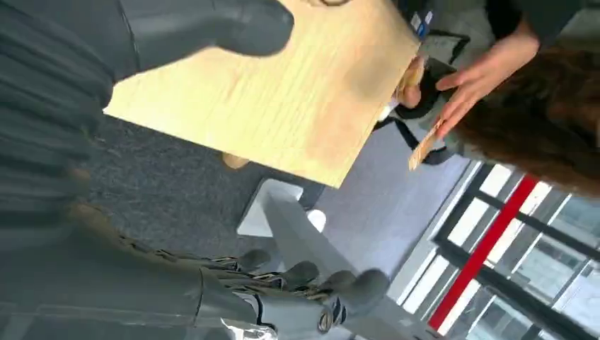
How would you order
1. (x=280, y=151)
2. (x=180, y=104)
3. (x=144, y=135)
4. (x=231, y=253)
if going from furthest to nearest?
(x=231, y=253)
(x=144, y=135)
(x=280, y=151)
(x=180, y=104)

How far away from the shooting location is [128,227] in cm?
129.5

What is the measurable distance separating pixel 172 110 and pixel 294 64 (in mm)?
171

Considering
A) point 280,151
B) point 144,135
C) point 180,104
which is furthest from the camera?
point 144,135

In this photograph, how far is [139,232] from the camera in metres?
1.338

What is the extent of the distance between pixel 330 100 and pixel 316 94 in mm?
32

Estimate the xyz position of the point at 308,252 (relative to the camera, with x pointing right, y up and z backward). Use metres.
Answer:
(0.032, -0.335, -1.278)

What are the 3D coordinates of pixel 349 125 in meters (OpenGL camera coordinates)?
(0.087, 0.083, -0.546)

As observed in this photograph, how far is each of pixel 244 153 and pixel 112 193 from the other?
40.35 inches

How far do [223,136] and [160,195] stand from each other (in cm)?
108.0

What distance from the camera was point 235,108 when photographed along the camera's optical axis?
39.7 cm

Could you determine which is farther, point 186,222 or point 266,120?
point 186,222

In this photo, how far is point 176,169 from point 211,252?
1.751ft

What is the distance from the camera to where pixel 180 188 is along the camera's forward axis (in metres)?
1.394

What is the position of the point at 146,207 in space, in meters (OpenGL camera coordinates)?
(-0.667, -0.155, -1.322)

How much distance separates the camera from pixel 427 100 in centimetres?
73.8

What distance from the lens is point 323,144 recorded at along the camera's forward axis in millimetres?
530

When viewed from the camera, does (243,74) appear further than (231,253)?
No

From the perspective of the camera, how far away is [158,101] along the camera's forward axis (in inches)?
13.17

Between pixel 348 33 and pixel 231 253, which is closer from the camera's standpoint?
pixel 348 33

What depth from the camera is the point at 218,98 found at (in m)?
0.375

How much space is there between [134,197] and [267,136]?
1.058m

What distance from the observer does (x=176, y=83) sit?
337 mm
